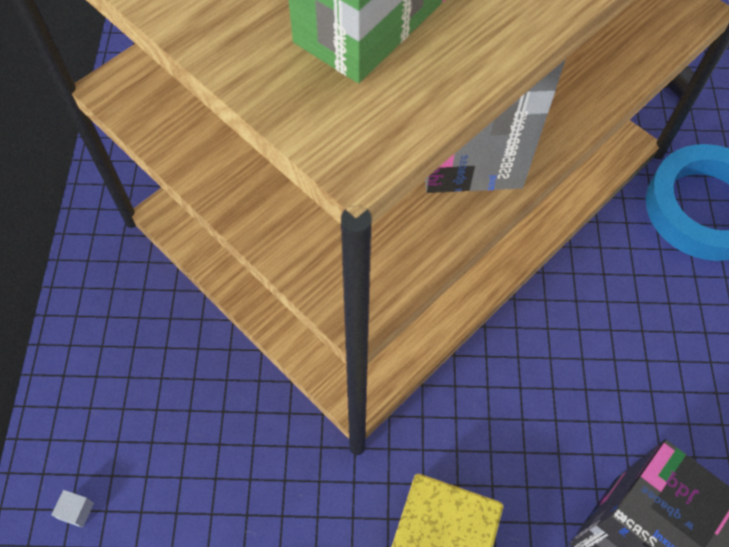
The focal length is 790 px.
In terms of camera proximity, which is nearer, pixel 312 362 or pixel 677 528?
pixel 677 528

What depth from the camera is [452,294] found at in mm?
675

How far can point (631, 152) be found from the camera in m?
0.744

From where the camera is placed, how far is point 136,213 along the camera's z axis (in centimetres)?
71.0

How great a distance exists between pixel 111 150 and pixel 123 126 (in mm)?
227

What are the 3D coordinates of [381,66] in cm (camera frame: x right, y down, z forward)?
(0.8, -9.3, 35.7)

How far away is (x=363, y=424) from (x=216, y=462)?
5.45 inches

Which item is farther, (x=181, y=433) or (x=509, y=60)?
(x=181, y=433)

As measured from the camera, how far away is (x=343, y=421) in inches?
24.54

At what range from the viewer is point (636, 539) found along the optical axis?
493 mm

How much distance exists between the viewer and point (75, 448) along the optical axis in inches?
24.74

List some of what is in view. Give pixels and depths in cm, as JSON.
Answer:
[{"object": "block", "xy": [72, 509], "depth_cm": 58.8}]

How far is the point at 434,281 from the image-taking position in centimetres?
49.4

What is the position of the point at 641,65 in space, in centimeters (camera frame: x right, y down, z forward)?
(20.1, -15.1, 57.6)

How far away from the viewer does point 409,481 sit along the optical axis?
0.618 m

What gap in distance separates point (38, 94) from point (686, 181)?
3.629 ft

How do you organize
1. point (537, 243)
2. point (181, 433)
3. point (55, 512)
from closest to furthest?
point (55, 512) < point (181, 433) < point (537, 243)

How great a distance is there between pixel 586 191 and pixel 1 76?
0.963 metres
